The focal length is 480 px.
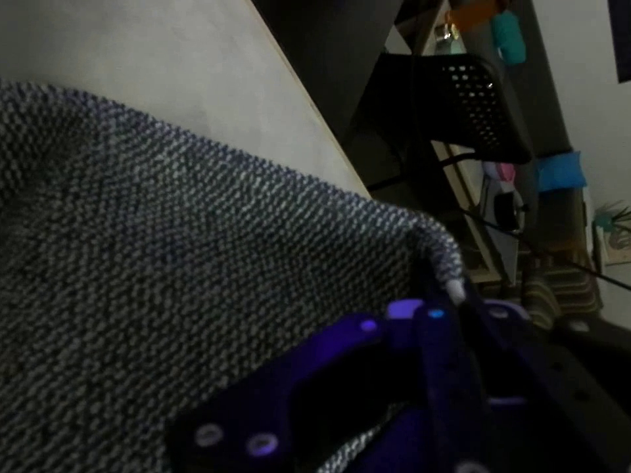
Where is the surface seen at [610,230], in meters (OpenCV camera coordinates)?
(1.927, -0.037, 2.997)

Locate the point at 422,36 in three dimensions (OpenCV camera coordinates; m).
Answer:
(0.362, -0.673, 1.599)

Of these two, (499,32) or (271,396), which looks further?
(499,32)

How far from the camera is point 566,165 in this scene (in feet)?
8.688

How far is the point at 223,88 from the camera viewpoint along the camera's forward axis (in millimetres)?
310

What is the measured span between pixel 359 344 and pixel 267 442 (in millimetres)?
33

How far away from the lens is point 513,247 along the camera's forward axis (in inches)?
67.91

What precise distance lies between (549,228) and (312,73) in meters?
2.296

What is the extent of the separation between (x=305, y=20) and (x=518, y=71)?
257.5 cm

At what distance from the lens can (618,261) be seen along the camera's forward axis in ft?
10.093

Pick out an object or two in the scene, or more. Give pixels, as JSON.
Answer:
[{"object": "grey-blue towel", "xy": [183, 262]}]

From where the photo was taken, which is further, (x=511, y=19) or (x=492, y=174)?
(x=511, y=19)

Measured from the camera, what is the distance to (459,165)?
4.867ft

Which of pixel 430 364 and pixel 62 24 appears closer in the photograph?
pixel 430 364

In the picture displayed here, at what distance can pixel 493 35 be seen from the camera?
2.136 meters

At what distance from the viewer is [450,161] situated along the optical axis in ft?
4.253

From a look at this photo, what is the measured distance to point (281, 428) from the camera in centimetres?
8.9

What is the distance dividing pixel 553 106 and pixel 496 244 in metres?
1.499
